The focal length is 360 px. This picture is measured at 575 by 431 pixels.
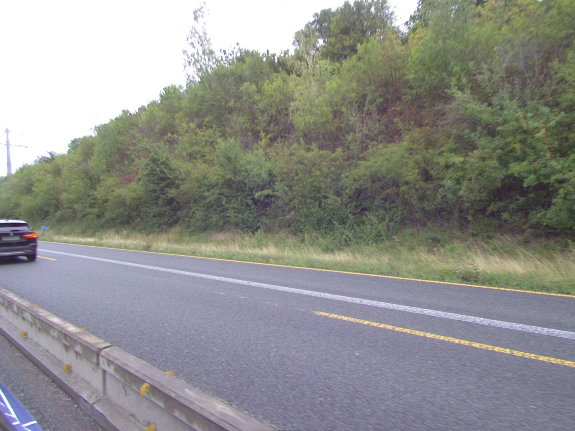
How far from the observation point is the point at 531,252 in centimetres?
962

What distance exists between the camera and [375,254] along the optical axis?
1164cm

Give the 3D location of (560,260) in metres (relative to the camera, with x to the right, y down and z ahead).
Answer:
(6.69, 1.08, 8.85)

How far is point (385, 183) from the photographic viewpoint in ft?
47.1

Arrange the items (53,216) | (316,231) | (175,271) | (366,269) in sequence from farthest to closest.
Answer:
(53,216)
(316,231)
(175,271)
(366,269)

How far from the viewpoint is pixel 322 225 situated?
1478cm

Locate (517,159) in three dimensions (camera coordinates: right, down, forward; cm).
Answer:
(678, -161, 1062)

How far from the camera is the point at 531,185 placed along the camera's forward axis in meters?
11.6

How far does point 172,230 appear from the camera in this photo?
2300cm

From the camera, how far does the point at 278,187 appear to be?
17097 mm

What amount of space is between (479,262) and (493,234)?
166cm

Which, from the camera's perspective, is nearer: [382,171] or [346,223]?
[382,171]

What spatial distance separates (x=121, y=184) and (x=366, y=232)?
24974 millimetres

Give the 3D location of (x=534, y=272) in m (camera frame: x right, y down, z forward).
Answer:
(5.71, 1.27, 8.34)

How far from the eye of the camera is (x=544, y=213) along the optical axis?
9.55 meters

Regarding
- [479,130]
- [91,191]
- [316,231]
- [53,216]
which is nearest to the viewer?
[479,130]

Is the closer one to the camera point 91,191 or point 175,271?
point 175,271

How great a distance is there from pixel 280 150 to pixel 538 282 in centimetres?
1470

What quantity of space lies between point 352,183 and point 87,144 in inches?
1629

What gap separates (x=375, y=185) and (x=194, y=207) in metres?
11.7

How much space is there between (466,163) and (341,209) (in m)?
4.61

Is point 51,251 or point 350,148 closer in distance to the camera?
point 51,251

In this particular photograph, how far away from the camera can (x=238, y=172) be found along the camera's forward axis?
1886 centimetres
